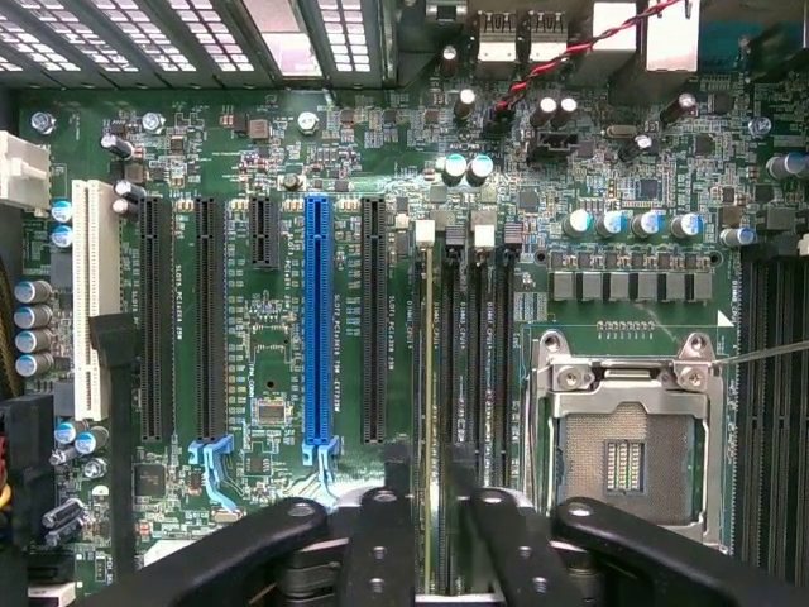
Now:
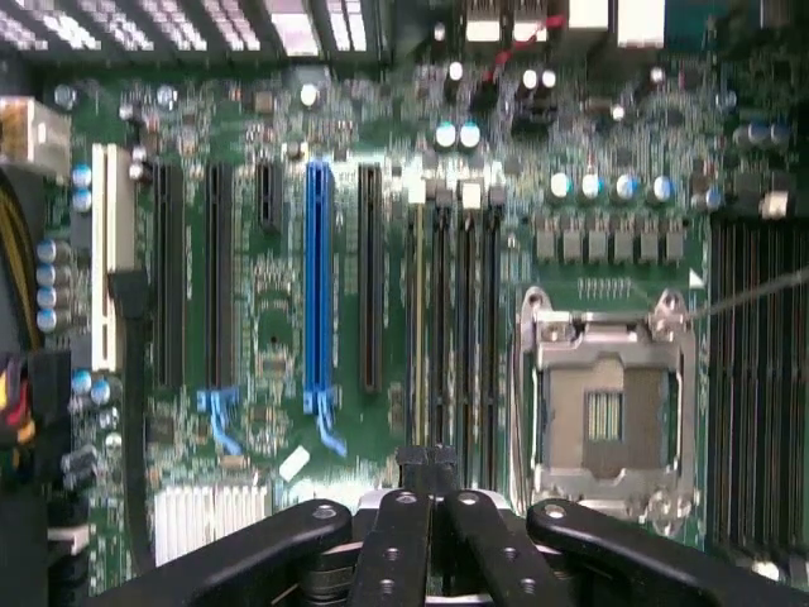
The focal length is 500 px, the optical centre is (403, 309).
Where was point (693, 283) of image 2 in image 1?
[721, 324]
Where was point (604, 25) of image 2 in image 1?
[632, 47]
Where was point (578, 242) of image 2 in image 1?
[598, 280]
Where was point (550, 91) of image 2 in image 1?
[569, 117]
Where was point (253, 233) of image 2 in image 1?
[248, 270]
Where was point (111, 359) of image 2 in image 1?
[96, 408]
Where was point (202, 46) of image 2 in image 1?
[191, 66]
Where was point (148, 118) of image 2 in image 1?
[133, 145]
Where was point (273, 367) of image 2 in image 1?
[270, 414]
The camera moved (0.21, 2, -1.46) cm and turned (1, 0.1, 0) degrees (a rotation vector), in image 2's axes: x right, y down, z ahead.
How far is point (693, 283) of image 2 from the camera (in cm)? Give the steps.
Same point in image 1: (721, 324)
Lens distortion: small
Corrected for the turn = (721, 324) rotated by (-1, -0.1, 0) degrees = (720, 333)
Disparity in y = 333 - 283 = 50 px
Pixels from centre = 333 - 309 = 24 px
Depth = (focal length × move down - pixels from centre × move ahead) / disparity = (500 × 2 - 24 × (-1.46)) / 50 = (1000 - (-35.04)) / 50 = 1035.04 / 50 = 20.7 cm
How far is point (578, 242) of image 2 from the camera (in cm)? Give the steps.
Same point in image 1: (598, 280)
Lens distortion: small
Corrected for the turn = (598, 280) rotated by (-1, -0.1, 0) degrees = (597, 289)
Disparity in y = 289 - 242 = 47 px
Pixels from centre = 289 - 309 = -20 px
Depth = (focal length × move down - pixels from centre × move ahead) / disparity = (500 × 2 - (-20) × (-1.46)) / 47 = (1000 - 29.2) / 47 = 970.8 / 47 = 20.7 cm
